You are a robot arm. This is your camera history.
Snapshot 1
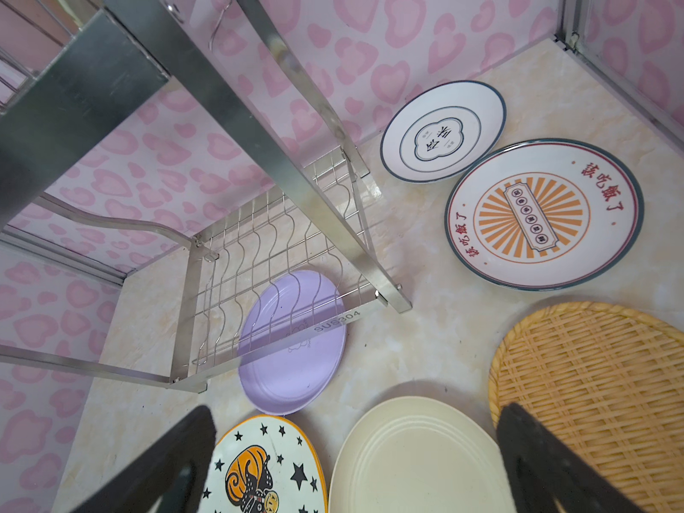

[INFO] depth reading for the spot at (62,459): 664 millimeters
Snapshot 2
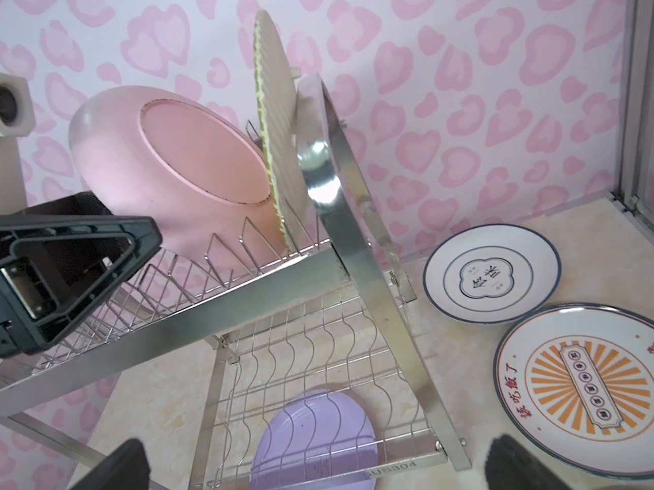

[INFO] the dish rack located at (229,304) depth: 227 millimeters
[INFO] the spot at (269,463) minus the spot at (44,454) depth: -212 millimeters
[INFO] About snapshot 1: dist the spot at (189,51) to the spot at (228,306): 502 millimeters
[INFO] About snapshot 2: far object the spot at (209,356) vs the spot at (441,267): the spot at (209,356)
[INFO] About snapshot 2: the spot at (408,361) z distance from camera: 267 millimeters
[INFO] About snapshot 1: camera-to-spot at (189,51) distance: 119 millimeters
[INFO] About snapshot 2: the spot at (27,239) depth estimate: 165 millimeters
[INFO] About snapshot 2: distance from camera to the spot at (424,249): 703 millimeters
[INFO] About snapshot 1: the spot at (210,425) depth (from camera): 97 millimeters
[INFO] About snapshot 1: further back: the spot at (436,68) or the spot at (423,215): the spot at (436,68)
